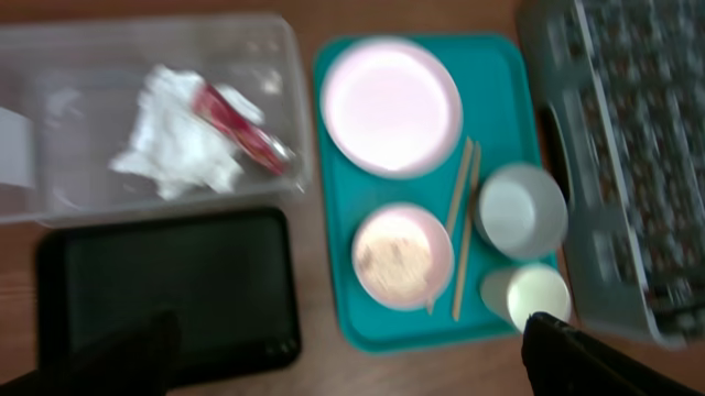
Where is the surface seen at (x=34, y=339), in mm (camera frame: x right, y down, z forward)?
(-355, 156, 395)

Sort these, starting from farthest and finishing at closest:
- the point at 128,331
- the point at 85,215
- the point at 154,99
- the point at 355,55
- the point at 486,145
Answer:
the point at 486,145 → the point at 355,55 → the point at 154,99 → the point at 85,215 → the point at 128,331

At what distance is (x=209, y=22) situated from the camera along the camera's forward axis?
14.07 inches

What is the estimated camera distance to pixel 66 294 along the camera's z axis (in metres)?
0.405

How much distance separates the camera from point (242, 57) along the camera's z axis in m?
0.430

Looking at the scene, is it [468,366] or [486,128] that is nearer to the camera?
[468,366]

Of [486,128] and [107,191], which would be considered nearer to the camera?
[107,191]

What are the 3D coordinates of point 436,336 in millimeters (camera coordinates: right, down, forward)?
(107, 177, 462)

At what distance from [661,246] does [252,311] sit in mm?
576

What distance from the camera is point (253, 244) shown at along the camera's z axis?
0.444 m

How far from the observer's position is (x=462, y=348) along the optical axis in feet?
1.551

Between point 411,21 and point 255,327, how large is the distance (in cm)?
46.4

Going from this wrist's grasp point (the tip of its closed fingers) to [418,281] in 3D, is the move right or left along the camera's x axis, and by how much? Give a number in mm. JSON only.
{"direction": "right", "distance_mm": 82}

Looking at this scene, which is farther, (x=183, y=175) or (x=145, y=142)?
(x=145, y=142)

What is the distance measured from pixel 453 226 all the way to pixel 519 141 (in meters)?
0.162

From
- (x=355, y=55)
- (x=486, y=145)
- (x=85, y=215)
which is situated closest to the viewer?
(x=85, y=215)

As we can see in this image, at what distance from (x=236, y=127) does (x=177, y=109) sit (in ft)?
0.217

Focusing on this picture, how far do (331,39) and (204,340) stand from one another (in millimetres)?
419

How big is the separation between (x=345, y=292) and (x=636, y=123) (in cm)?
49.1

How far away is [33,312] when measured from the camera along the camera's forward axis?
39.8 centimetres

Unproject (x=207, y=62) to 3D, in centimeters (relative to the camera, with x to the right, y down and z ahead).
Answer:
(-17.5, -16.5, 42.6)

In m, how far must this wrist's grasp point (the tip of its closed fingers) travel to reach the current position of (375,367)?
0.401

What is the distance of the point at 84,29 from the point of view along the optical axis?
33.9cm

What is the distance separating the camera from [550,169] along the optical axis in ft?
1.700

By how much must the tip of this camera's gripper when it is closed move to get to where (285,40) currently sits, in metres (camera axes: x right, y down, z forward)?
(-0.072, -0.204, 0.286)

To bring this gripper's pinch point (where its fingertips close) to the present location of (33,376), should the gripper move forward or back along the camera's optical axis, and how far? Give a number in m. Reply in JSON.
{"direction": "back", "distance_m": 0.037}

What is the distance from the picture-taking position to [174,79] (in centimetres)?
40.8
